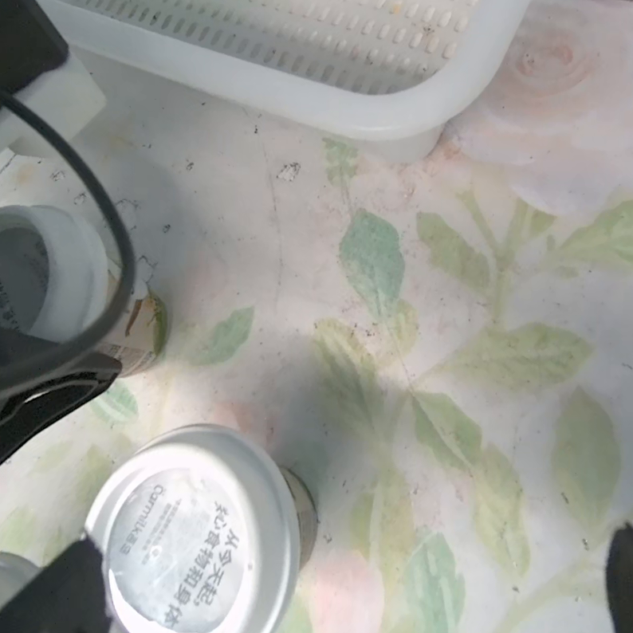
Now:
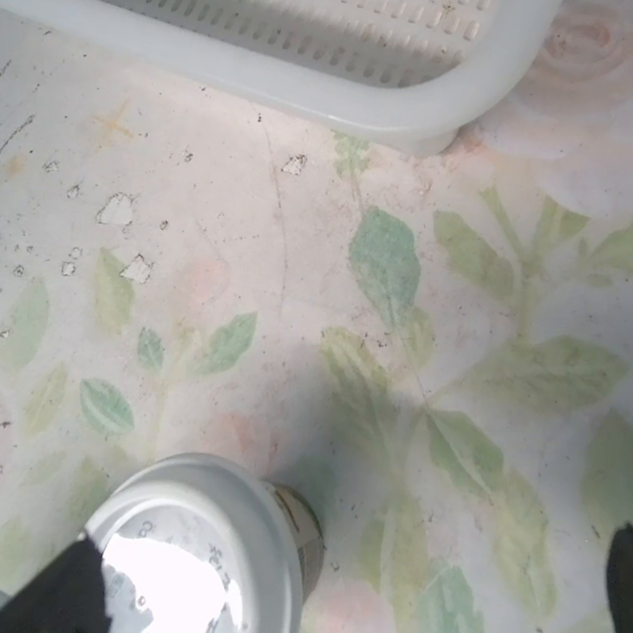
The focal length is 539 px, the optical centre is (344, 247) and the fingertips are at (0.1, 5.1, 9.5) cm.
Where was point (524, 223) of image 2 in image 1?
[498, 222]
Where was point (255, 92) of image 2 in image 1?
[251, 102]
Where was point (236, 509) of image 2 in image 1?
[241, 467]
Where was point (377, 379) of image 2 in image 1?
[366, 365]
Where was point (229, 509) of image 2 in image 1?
[235, 467]
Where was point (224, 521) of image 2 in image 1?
[230, 477]
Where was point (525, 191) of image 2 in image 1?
[499, 193]
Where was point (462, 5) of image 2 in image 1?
[441, 28]
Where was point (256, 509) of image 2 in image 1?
[259, 469]
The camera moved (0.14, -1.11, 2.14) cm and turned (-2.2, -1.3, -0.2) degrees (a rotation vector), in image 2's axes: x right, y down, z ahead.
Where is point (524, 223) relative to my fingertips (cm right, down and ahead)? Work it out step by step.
Match in image 1: (498, 222)
Lens distortion: small
Without the rotation = (498, 222) rotated by (2.2, 1.3, 0.2) degrees = (512, 202)
Disparity in y = 202 - 223 = -21 px
Pixels from centre = 202 - 247 = -45 px
Depth = (focal length · move down - pixels from centre · move ahead) / disparity = (539 · (-1.11) - (-45) · 2.14) / (-21) = (-598.29 - (-96.3)) / (-21) = -501.99 / (-21) = 23.9 cm
Right of the camera = (x - centre x) · depth / focal length = (524 - 344) · 23.9 / 539 = 8.0 cm
Down from the camera = (y - centre y) · depth / focal length = (223 - 247) · 23.9 / 539 = -1.1 cm
Offset = (right, down, depth) - fingertips = (8.0, -1.1, 23.9) - (0.1, 5.1, 9.5) = (7.9, -6.2, 14.4) cm
Would the fingertips close on that exact spot? no
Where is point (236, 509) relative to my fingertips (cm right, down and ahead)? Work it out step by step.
Match in image 1: (241, 467)
Lens distortion: small
Without the rotation = (241, 467) rotated by (2.2, 1.3, 0.2) degrees = (254, 442)
Disparity in y = 442 - 509 = -67 px
Pixels from centre = 442 - 247 = 195 px
Depth = (focal length · move down - pixels from centre · move ahead) / disparity = (539 · (-1.11) - 195 · 2.14) / (-67) = (-598.29 - 417.3) / (-67) = -1015.59 / (-67) = 15.2 cm
Right of the camera ≈ -3.1 cm
Down from the camera ≈ 6.9 cm
Offset = (right, down, depth) - fingertips = (-3.1, 6.9, 15.2) - (0.1, 5.1, 9.5) = (-3.2, 1.8, 5.7) cm
Would the fingertips close on that exact spot? no
